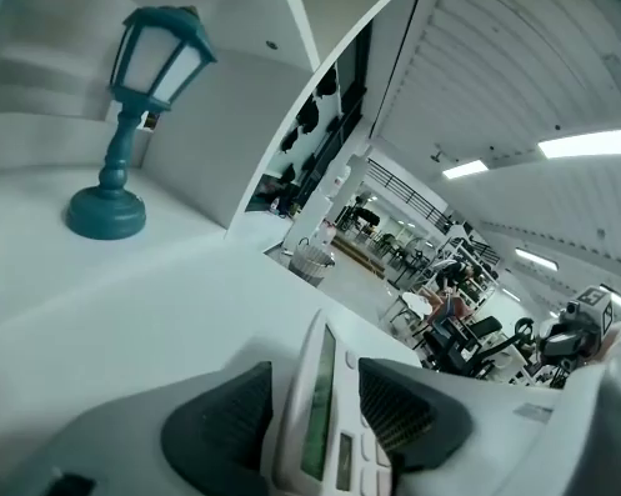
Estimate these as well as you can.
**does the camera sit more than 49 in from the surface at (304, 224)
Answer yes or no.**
yes

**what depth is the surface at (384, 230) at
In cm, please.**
515 cm

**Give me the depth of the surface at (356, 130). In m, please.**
3.35 m

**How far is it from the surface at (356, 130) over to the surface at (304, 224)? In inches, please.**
95 in

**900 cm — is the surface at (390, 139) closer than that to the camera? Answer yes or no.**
yes

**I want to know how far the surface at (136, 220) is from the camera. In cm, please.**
14 cm

